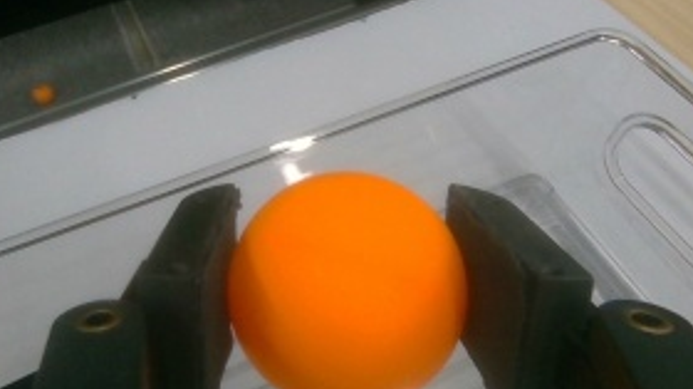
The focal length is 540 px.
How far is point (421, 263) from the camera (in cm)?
8.1
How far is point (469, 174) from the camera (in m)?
0.210
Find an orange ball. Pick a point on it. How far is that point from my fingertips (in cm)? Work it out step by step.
Where the fingertips would meet: pixel (336, 221), depth: about 11.2 cm
Orange ball: pixel (347, 271), depth: about 7.9 cm
Forward = object depth - fingertip depth = 7.9 - 11.2 = -3.3 cm
Right of the fingertips: about -0.1 cm
Down from the fingertips: about 0.5 cm
Distance = sqrt(forward^2 + right^2 + down^2) = sqrt((-3.3)^2 + (-0.1)^2 + 0.5^2) = 3.3 cm
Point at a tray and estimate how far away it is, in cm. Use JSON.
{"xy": [577, 130], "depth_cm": 19.3}
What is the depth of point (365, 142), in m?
0.162
